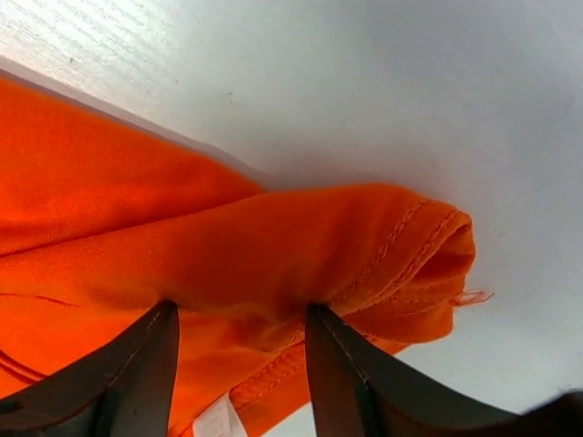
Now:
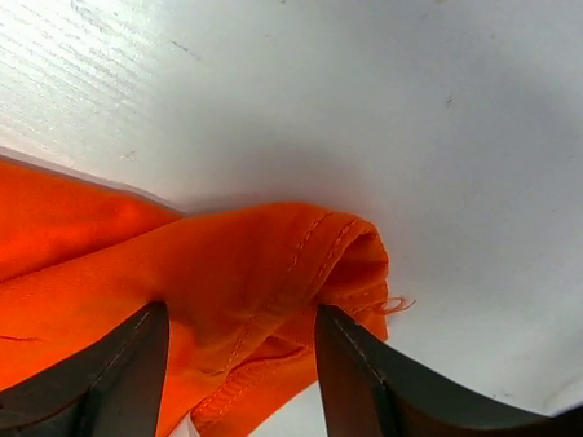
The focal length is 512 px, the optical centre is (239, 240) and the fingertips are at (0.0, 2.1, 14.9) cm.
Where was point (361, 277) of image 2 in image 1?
[445, 269]
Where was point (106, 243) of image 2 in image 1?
[176, 211]
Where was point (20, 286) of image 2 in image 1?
[75, 248]
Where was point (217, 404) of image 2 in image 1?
[259, 385]
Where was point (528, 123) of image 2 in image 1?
out of view
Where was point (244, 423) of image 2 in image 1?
[282, 406]
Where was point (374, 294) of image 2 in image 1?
[453, 286]
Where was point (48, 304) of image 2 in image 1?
[103, 271]
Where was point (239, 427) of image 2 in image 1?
[276, 410]
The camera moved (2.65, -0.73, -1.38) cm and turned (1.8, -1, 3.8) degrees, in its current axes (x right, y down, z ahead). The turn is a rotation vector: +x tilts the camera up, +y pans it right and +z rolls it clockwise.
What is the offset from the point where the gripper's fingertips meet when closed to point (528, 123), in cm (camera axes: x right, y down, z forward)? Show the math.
In image 1: out of view, so can't triangulate
Depth by eye: about 13.1 cm
Right of the camera = (x - centre x) * depth / focal length = (528 - 239) * 13.1 / 512 = 7.4 cm
Down from the camera = (y - centre y) * depth / focal length = (123 - 240) * 13.1 / 512 = -3.0 cm
Offset = (right, down, depth) - fingertips = (7.4, -3.0, 13.1) - (0.0, 2.1, 14.9) = (7.4, -5.1, -1.8) cm
Between the fingers? no
